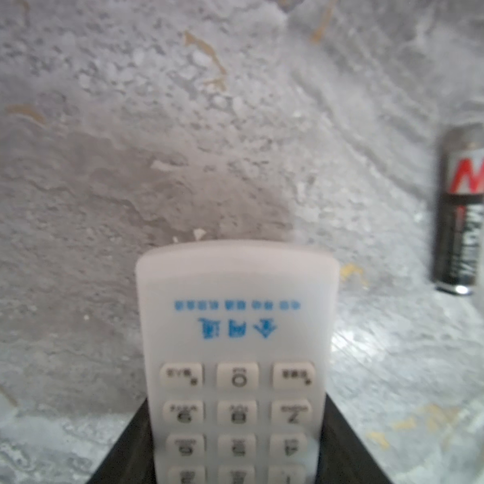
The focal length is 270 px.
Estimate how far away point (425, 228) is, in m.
0.090
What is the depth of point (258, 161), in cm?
8.2
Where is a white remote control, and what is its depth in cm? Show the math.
Pixel: (236, 301)
Edge pixels: (144, 362), (327, 362)
Span in pixels = 327 - 144 = 183 px
Actual span ~ 4.6 cm
Distance = focal length * actual span / span in pixels = 270 * 4.6 / 183 = 6.8 cm
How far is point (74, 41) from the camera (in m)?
0.072
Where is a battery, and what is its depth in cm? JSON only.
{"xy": [459, 160], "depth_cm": 7.9}
